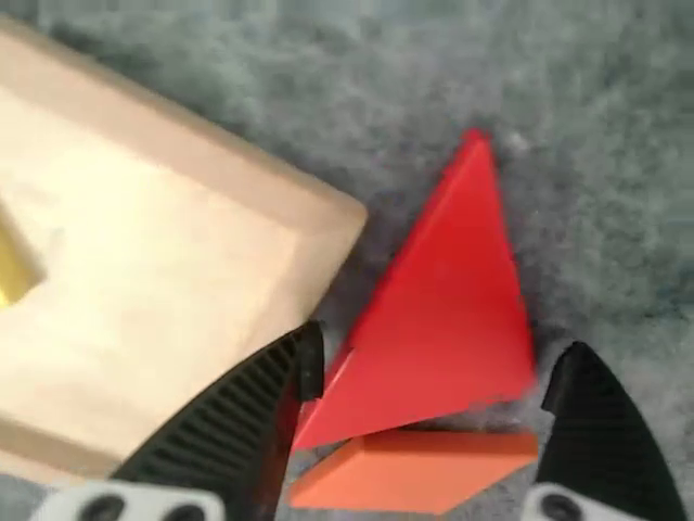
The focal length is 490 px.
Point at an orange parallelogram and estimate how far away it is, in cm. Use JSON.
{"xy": [418, 478], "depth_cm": 14.1}
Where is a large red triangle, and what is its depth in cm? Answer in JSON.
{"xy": [450, 305], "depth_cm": 11.4}
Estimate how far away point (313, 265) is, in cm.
10.8
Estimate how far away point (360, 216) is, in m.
0.10
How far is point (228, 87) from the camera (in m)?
0.10
